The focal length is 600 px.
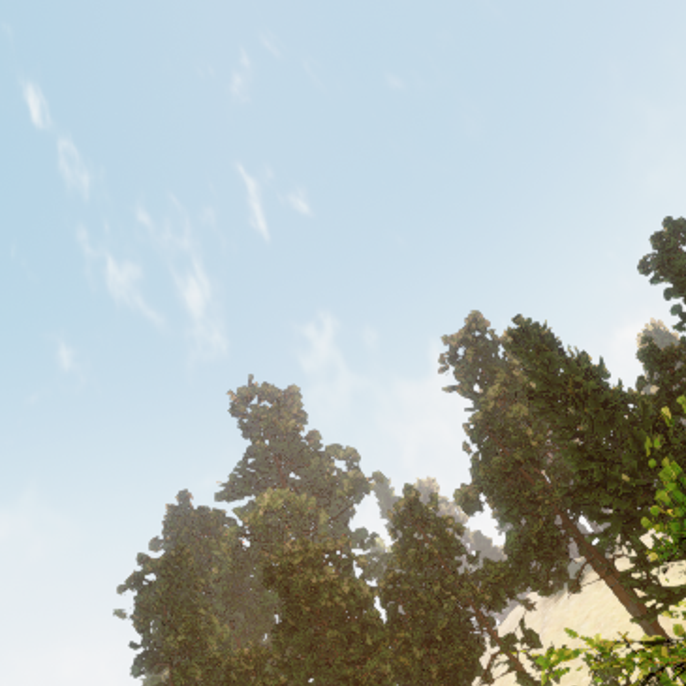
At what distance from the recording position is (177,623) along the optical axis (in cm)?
4966

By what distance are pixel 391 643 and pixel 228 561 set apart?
23099mm

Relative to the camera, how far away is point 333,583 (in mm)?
45104

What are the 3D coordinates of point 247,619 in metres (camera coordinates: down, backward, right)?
(30.05, -63.95, -10.16)

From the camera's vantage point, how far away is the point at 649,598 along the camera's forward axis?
120 feet

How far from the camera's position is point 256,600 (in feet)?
215

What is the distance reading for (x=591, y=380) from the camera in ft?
134

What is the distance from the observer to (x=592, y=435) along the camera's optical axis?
42005 millimetres

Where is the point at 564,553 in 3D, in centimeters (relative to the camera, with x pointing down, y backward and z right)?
(1750, -4643, 1835)

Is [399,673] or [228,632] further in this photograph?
[228,632]

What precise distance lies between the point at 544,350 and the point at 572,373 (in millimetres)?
2790

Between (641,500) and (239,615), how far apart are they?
51.0 meters

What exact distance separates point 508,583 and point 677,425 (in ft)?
57.1

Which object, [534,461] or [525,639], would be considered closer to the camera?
[525,639]

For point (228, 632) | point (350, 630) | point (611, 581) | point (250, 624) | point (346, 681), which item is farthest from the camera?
point (250, 624)

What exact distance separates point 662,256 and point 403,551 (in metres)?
31.8

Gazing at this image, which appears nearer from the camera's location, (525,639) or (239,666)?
(525,639)

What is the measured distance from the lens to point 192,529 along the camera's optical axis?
73418 millimetres

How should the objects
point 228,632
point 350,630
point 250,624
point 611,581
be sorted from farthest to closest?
point 250,624
point 228,632
point 611,581
point 350,630

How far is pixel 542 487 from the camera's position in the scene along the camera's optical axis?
43.7 metres

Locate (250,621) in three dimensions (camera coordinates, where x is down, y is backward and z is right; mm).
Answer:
(30194, -63756, -9736)

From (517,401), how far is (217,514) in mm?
40478

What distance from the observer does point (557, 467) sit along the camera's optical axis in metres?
48.5
